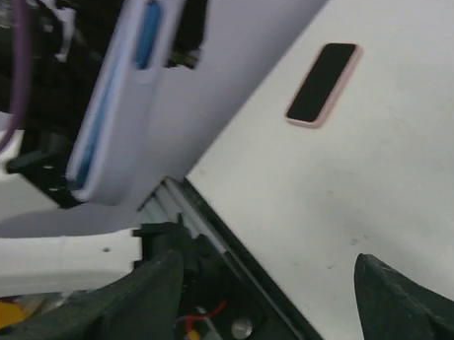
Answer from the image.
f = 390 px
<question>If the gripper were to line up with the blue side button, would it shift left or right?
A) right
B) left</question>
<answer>B) left</answer>
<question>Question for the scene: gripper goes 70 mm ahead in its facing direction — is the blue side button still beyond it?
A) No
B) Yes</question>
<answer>A) No</answer>
